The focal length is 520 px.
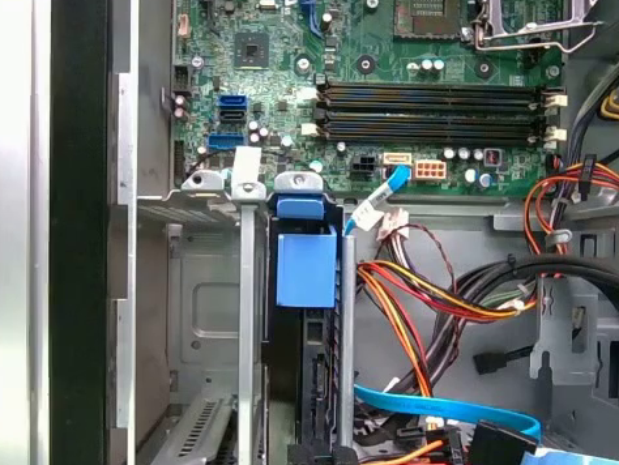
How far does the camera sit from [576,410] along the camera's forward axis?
1.025 feet

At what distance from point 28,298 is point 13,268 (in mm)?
23

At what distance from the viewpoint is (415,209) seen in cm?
34.9

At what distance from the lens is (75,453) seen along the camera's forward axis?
167 millimetres

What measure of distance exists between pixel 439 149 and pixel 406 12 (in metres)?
0.091

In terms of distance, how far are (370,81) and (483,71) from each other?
2.93 inches

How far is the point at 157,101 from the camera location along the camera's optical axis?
0.310m

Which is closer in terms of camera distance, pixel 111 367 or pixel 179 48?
pixel 111 367

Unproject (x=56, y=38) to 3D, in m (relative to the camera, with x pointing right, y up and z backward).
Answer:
(-0.084, 0.064, -0.173)

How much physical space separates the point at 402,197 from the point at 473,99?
7.5cm

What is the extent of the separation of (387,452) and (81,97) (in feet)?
0.754

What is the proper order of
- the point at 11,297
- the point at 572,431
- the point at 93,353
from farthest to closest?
the point at 11,297, the point at 572,431, the point at 93,353

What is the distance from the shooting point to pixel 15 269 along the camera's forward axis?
0.344 metres

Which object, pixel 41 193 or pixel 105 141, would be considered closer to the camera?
pixel 105 141

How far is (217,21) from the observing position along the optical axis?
0.338 meters

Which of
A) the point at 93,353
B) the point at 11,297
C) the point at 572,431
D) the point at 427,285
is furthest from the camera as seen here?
the point at 11,297

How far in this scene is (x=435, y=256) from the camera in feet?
1.144

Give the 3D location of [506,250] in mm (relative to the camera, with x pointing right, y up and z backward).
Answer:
(133, -12, -353)

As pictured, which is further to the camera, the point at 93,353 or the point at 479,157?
the point at 479,157

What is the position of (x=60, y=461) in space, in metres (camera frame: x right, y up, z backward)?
(-0.085, -0.078, -0.167)

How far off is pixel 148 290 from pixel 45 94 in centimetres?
16.3

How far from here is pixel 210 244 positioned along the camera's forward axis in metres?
0.346

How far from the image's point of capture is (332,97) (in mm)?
333
